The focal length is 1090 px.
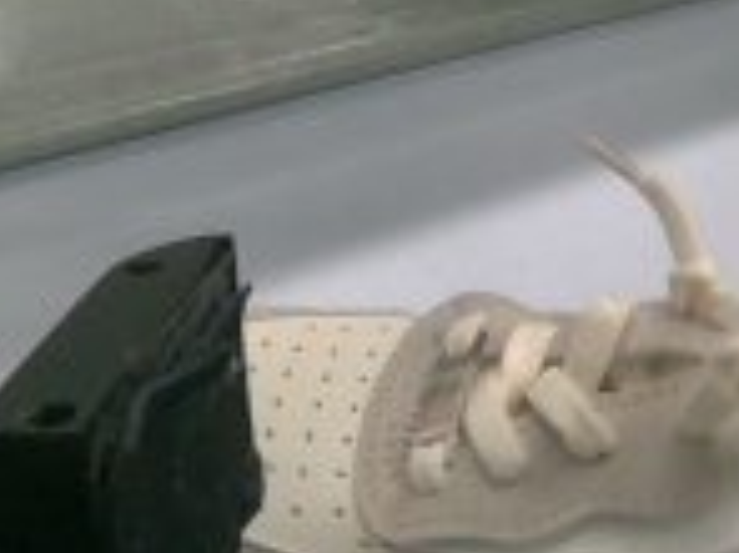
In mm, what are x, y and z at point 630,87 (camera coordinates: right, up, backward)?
(82, 58, -335)

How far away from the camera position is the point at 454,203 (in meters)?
0.28

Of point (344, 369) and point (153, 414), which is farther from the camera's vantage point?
point (344, 369)

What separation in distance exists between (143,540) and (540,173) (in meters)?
0.23

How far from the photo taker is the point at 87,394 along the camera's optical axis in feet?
0.25

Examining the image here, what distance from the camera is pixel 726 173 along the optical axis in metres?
0.31

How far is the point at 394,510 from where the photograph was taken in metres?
0.16

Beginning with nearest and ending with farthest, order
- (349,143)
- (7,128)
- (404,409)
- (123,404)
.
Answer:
1. (123,404)
2. (404,409)
3. (7,128)
4. (349,143)

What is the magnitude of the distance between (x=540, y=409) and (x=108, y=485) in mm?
94

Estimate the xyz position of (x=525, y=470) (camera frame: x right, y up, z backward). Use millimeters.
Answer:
(23, -28, -154)

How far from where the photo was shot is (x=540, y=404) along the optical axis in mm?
158

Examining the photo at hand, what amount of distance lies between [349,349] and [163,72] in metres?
0.14

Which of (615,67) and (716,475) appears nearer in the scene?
(716,475)

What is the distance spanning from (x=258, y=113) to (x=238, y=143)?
0.047ft

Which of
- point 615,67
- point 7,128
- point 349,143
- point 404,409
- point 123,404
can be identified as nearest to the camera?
point 123,404

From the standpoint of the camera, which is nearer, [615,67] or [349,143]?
[349,143]

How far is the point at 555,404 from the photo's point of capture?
0.513 ft

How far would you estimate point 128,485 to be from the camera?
0.08 metres

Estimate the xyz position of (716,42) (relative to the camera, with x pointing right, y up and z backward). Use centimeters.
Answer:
(11.9, 8.0, -36.5)

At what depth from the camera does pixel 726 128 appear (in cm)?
32.9

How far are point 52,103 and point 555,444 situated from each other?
6.79 inches

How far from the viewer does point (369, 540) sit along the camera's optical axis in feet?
0.52
